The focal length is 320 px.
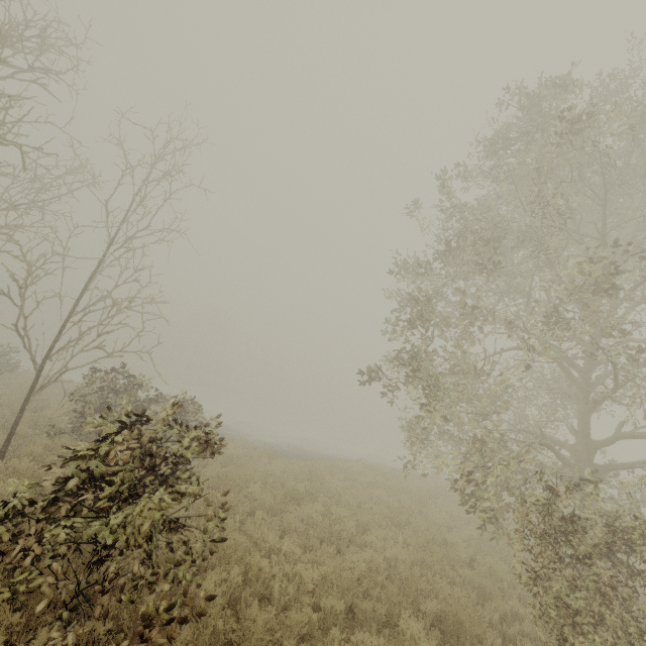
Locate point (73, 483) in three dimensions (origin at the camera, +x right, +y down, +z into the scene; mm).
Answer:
(-2737, 1764, 3539)

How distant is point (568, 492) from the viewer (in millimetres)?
5207

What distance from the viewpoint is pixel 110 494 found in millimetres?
3557

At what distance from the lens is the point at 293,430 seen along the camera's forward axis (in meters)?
29.1

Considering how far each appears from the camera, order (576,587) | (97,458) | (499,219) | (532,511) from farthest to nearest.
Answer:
(499,219) > (532,511) > (576,587) > (97,458)

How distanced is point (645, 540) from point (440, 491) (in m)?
10.2

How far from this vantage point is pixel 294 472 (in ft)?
40.1

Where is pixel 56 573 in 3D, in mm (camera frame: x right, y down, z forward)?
(-3087, 2900, 3734)

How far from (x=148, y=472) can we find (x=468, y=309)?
7.84 m

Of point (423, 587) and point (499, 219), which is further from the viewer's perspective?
point (499, 219)

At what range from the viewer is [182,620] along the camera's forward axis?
134 inches

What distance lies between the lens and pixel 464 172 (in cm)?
994

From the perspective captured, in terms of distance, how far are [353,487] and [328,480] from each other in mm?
1971

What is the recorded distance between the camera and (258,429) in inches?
953

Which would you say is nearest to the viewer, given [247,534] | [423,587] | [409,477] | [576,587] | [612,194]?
[576,587]

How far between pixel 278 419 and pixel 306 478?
971 inches

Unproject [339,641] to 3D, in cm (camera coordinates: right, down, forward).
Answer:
(25, 483, 489)

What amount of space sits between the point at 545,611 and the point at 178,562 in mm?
5394

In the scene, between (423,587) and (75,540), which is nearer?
(75,540)

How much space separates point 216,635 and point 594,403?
33.2 feet

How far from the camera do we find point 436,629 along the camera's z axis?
17.8 feet

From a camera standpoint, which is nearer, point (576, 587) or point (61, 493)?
point (61, 493)
